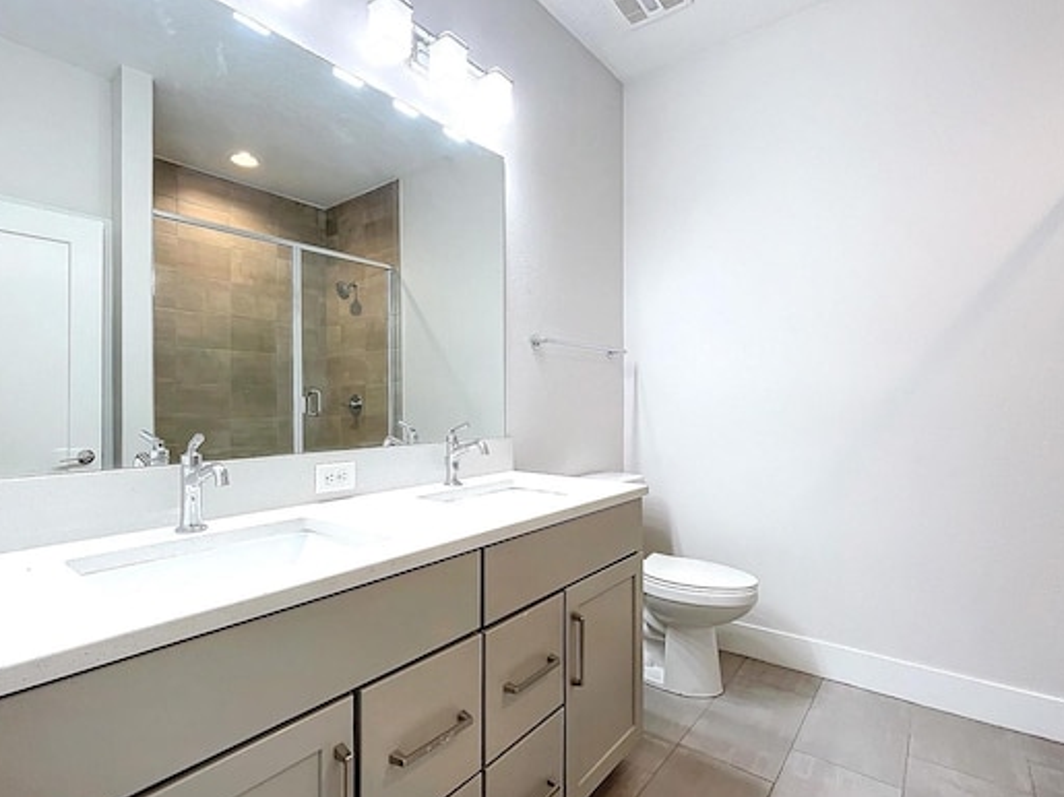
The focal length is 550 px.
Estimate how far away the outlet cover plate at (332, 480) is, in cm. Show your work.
Edges: (314, 477), (356, 477)
Real span ≈ 10.8 cm
Span in the image = 356 - 314 = 42 px
Depth = focal length * real span / span in the image = 550 * 10.8 / 42 = 141.4 cm
